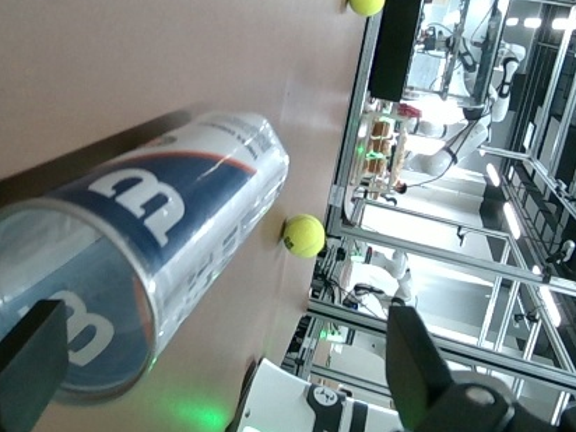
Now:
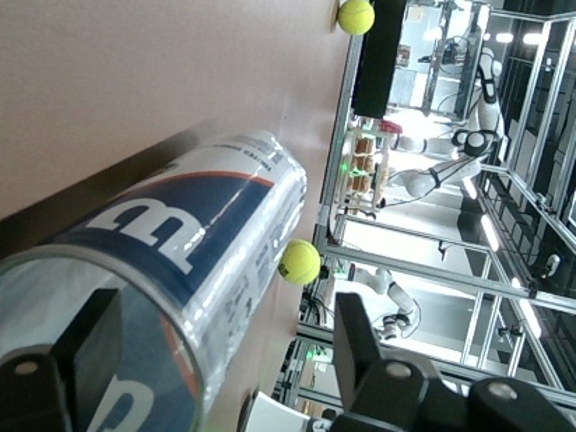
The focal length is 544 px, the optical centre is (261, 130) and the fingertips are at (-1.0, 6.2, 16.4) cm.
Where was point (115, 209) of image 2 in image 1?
[110, 176]
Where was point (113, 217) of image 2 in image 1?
[111, 185]
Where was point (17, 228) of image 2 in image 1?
[16, 185]
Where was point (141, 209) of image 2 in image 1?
[135, 180]
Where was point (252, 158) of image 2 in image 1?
[234, 138]
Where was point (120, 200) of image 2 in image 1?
[114, 168]
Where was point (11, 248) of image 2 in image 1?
[11, 199]
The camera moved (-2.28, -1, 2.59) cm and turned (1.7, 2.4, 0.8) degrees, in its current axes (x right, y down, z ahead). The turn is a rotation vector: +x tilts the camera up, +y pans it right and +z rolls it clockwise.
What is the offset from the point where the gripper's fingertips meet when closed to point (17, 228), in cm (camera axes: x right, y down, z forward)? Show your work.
Same point in image 1: (16, 185)
Lens distortion: small
With the camera's turn undone = (16, 185) rotated by (-1.7, -2.4, -0.8) degrees = (-12, 206)
Parallax in x = -12 - 17 = -29 px
Pixels from centre = -12 - 261 = -273 px
Depth = (focal length * move right - pixels from centre * move ahead) / parallax = (544 * (-2.28) - (-273) * 2.59) / (-29) = (-1240.32 - (-707.07)) / (-29) = -533.25 / (-29) = 18.4 cm
Right of the camera = (x - centre x) * depth / focal length = (17 - 261) * 18.4 / 544 = -8.3 cm
Down from the camera = (y - centre y) * depth / focal length = (228 - 130) * 18.4 / 544 = 3.3 cm
Offset = (right, down, depth) - fingertips = (-8.3, 3.3, 18.4) - (-1.0, 6.2, 16.4) = (-7.3, -2.9, 2.0) cm
Would the fingertips close on that exact spot? no
